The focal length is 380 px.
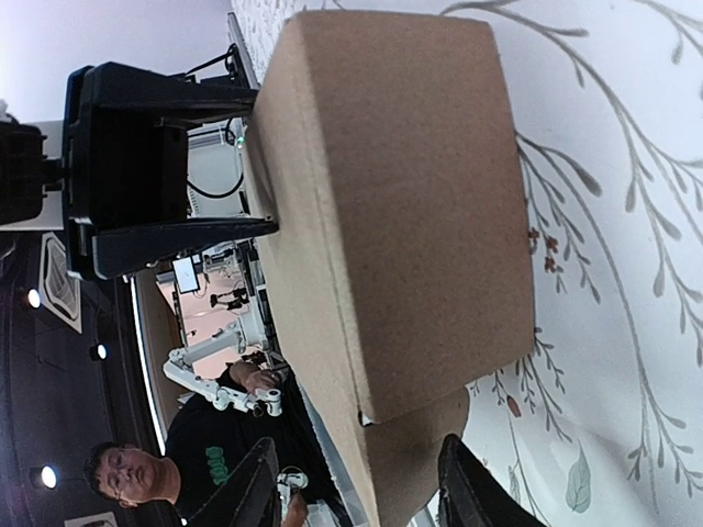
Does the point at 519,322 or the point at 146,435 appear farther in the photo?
the point at 146,435

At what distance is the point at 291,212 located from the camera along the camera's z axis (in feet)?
0.336

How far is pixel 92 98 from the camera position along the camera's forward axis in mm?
119

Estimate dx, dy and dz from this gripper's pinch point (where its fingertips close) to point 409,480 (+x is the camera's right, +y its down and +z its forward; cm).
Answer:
(1.6, 1.3, 0.5)

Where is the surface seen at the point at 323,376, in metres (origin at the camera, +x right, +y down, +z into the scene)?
(-0.009, 0.036, 0.115)

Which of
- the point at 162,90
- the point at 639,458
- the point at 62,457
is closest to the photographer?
the point at 639,458

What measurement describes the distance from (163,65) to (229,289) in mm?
3330

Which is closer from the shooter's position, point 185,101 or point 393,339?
point 393,339

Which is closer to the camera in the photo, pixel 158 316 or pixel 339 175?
pixel 339 175

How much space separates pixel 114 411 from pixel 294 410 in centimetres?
321.7

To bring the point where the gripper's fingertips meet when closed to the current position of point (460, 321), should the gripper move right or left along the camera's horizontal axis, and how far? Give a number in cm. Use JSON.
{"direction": "right", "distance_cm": 2.4}

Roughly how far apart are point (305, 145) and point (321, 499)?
104.9 centimetres

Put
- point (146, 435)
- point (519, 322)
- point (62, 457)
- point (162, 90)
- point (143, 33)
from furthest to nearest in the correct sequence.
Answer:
point (146, 435)
point (62, 457)
point (143, 33)
point (162, 90)
point (519, 322)

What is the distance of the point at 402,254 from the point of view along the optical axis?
0.078 m

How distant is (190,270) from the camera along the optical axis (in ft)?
11.551

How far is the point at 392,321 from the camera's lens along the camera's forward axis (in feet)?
0.259

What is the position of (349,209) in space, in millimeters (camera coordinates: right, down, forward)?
(-1, -10, 72)

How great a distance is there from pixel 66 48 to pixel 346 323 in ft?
2.524

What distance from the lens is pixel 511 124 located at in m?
0.084

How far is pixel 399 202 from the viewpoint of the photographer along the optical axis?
0.076 meters

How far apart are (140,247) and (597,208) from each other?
0.504ft

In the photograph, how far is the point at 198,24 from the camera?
0.562m

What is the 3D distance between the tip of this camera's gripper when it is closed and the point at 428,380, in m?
0.031

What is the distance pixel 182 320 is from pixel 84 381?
123.8cm

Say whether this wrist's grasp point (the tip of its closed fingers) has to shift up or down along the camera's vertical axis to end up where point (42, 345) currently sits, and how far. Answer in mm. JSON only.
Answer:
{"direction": "down", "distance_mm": 701}

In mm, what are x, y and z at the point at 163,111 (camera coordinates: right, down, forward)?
(-85, -68, 145)

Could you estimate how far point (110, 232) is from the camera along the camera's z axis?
0.132 m
